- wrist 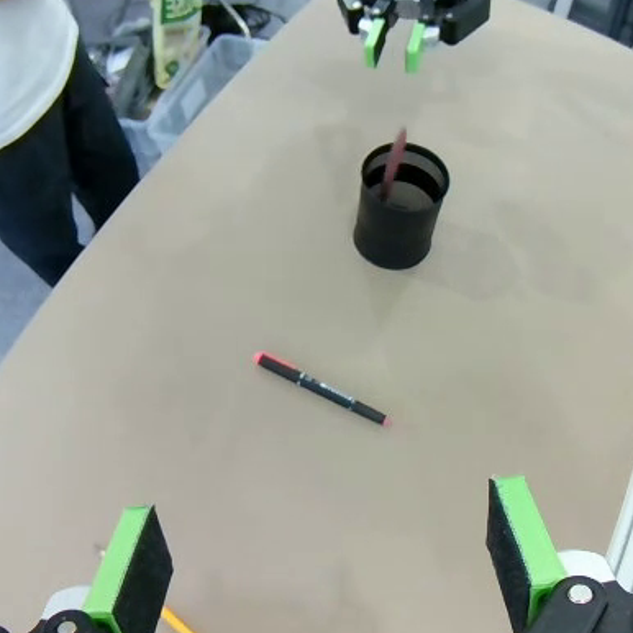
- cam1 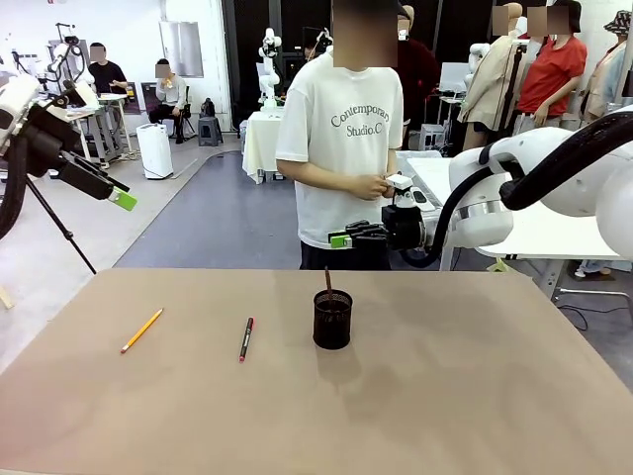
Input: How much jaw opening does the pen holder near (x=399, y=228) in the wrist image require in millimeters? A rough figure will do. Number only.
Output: 75
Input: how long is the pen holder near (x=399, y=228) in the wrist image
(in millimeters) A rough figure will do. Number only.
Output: 128
